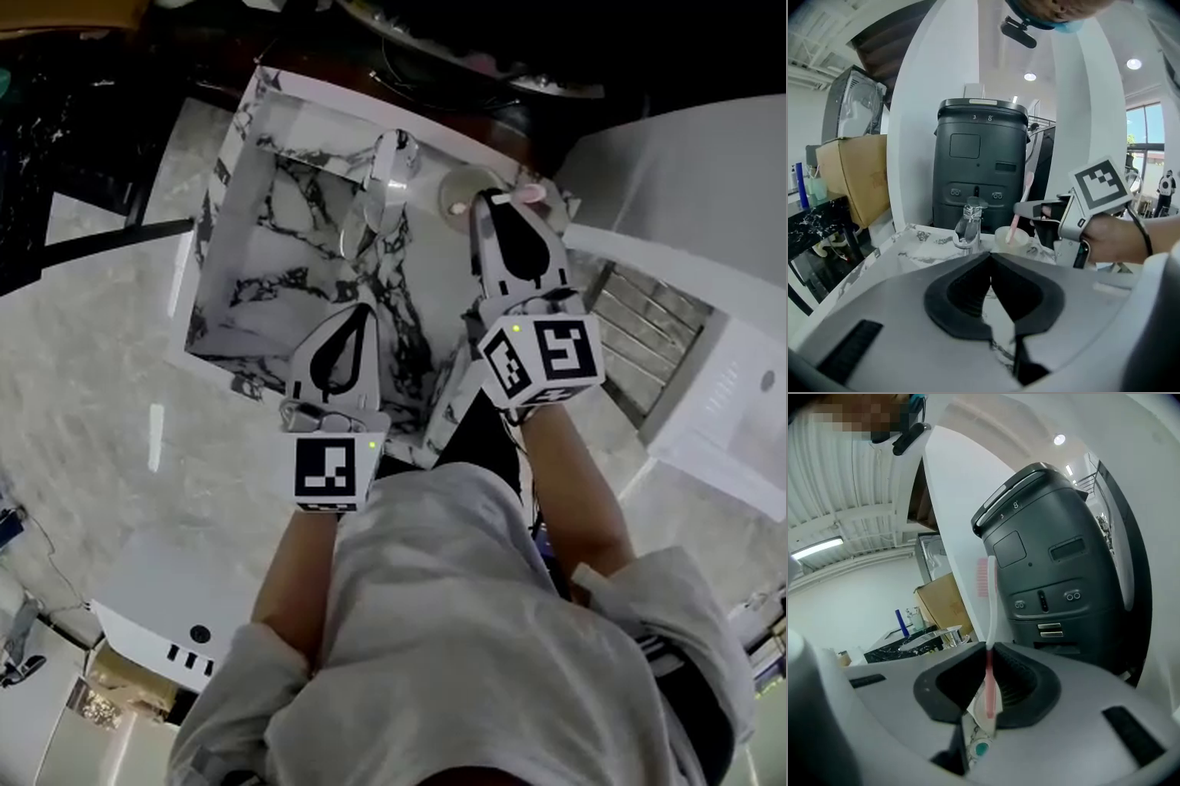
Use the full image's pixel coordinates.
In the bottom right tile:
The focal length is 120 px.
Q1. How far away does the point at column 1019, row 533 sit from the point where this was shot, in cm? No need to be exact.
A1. The camera is 43 centimetres from the point at column 1019, row 533.

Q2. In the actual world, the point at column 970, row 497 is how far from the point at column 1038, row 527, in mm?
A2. Looks like 861 millimetres.

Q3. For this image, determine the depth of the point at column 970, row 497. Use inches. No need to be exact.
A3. The depth is 35 inches.

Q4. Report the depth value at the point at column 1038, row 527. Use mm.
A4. Looks like 364 millimetres.

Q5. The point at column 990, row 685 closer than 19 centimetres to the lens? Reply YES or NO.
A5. YES

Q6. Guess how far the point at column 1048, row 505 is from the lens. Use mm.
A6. Around 318 millimetres.

